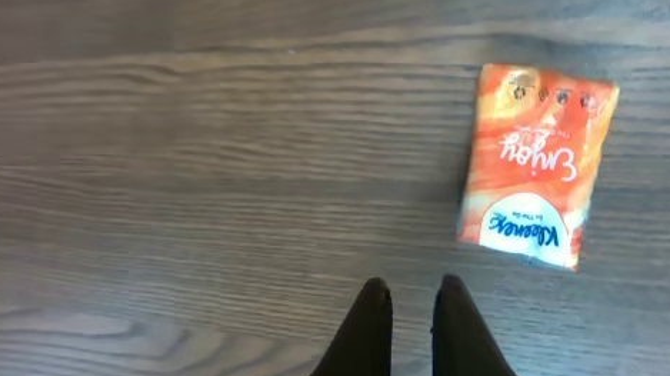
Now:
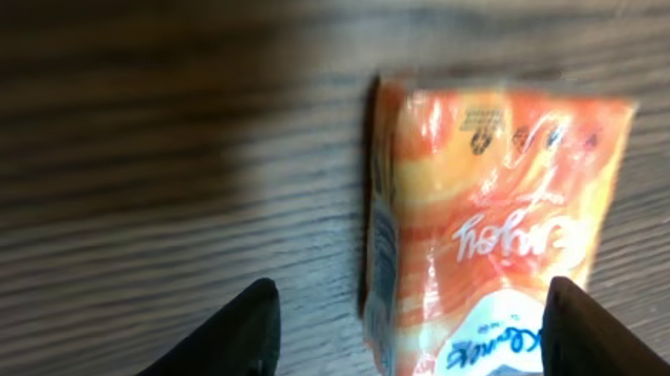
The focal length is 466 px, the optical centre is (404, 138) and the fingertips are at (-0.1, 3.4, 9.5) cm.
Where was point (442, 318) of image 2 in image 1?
[489, 191]
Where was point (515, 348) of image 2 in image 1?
[539, 241]
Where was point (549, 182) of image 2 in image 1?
[559, 123]
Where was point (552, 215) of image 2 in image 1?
[561, 146]
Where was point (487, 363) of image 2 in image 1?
[519, 243]
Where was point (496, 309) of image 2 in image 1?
[527, 205]
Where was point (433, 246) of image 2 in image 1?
[486, 143]
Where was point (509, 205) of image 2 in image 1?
[535, 132]
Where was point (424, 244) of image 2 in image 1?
[482, 140]
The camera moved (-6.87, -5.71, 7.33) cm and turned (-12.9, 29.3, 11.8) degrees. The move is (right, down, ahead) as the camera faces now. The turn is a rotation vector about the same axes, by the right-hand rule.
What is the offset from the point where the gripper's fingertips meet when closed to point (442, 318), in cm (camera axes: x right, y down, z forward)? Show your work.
Same point in image 1: (489, 191)
Lens distortion: small
Without the rotation = (489, 191) rotated by (12.9, -29.3, -11.8) degrees = (243, 91)
Shift in y = 91 - 318 = -227 px
Pixels from centre = 91 - 138 = -47 px
Depth = (focal length * move down - pixels from centre * move ahead) / shift = (466 * (-5.71) - (-47) * 7.33) / (-227) = (-2660.86 - (-344.51)) / (-227) = -2316.35 / (-227) = 10.2 cm
Right of the camera = (x - centre x) * depth / focal length = (442 - 404) * 10.2 / 466 = 0.8 cm
Down from the camera = (y - centre y) * depth / focal length = (318 - 138) * 10.2 / 466 = 3.9 cm
From the fingertips = (right, down, depth) - fingertips = (0.8, 3.9, 10.2) - (-0.1, 3.4, 9.5) = (0.9, 0.5, 0.7) cm
Between the fingers? yes
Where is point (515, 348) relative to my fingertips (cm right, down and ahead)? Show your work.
Same point in image 1: (539, 241)
Lens distortion: small
Without the rotation = (539, 241) rotated by (12.9, -29.3, -11.8) degrees = (302, 128)
Shift in y = 128 - 348 = -220 px
Pixels from centre = 128 - 138 = -10 px
Depth = (focal length * move down - pixels from centre * move ahead) / shift = (466 * (-5.71) - (-10) * 7.33) / (-220) = (-2660.86 - (-73.3)) / (-220) = -2587.56 / (-220) = 11.8 cm
Right of the camera = (x - centre x) * depth / focal length = (515 - 404) * 11.8 / 466 = 2.8 cm
Down from the camera = (y - centre y) * depth / focal length = (348 - 138) * 11.8 / 466 = 5.3 cm
From the fingertips = (right, down, depth) - fingertips = (2.8, 5.3, 11.8) - (-0.1, 3.4, 9.5) = (2.9, 1.9, 2.3) cm
Between the fingers? no
